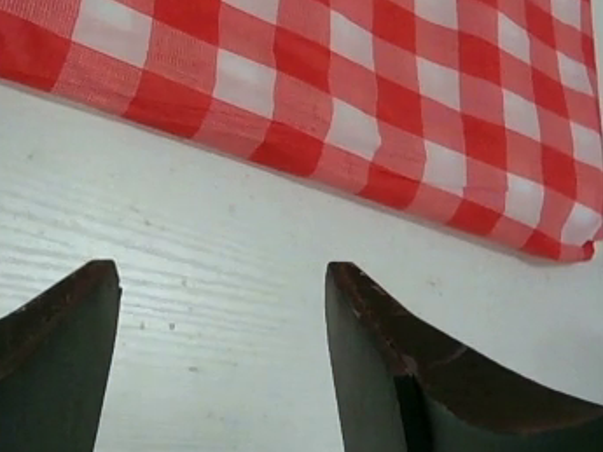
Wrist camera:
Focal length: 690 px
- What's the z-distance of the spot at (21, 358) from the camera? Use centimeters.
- 8.9 centimeters
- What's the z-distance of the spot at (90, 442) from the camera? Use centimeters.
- 12.6 centimeters
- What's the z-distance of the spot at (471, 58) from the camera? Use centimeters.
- 42.2 centimeters
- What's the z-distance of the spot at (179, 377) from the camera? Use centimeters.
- 28.3 centimeters
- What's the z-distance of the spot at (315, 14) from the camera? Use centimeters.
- 35.5 centimeters
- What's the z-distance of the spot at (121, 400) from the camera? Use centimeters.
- 26.6 centimeters
